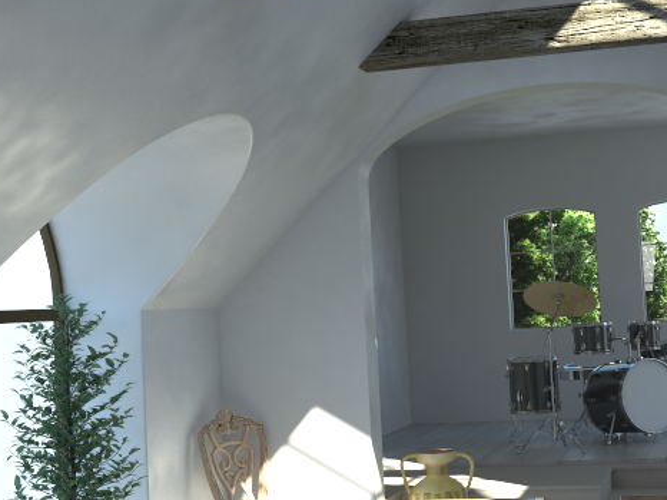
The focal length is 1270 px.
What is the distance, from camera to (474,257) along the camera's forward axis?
43.9 ft

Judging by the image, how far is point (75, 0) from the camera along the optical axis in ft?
14.8

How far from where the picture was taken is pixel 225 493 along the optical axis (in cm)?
857

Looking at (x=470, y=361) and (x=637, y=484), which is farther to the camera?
(x=470, y=361)

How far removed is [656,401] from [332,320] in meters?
3.57

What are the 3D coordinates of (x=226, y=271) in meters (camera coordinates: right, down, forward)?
(-0.68, 0.13, 8.18)

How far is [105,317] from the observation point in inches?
299

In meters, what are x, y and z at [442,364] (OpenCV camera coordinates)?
(1.16, 1.21, 13.43)

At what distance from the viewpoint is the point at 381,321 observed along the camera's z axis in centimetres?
1262

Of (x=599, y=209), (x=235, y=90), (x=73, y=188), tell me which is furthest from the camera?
(x=599, y=209)

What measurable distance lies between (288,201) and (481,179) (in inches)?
224

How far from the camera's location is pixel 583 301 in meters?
10.6

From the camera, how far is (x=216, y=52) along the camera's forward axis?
18.5 ft

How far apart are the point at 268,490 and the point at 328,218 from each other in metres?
1.84

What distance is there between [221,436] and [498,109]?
14.0 ft

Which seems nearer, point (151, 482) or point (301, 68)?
point (301, 68)

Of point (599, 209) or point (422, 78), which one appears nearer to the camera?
point (422, 78)

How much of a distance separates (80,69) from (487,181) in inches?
348

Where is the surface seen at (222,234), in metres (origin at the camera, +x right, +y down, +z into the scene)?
(-0.65, -0.10, 7.57)

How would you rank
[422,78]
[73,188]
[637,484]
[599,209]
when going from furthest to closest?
1. [599,209]
2. [637,484]
3. [422,78]
4. [73,188]

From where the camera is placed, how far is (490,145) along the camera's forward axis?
13351mm

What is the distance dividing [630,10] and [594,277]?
6719 mm

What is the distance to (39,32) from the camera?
4.49m
